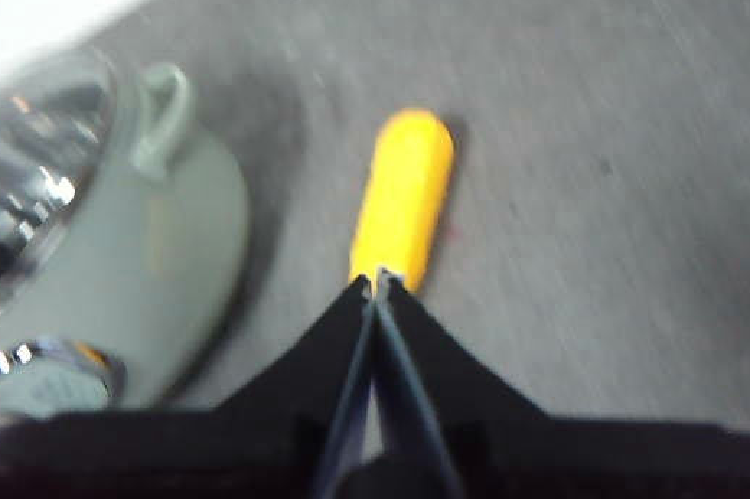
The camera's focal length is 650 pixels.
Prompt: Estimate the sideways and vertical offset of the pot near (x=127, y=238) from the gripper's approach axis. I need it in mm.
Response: left by 132 mm; down by 86 mm

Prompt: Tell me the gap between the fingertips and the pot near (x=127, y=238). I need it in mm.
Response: about 252 mm

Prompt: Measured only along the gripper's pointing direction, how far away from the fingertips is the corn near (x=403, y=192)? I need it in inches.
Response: about 8.7 in

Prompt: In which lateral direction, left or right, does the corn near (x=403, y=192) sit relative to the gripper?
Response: right

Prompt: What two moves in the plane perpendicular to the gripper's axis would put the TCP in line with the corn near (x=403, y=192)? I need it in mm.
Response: right by 11 mm; down by 71 mm

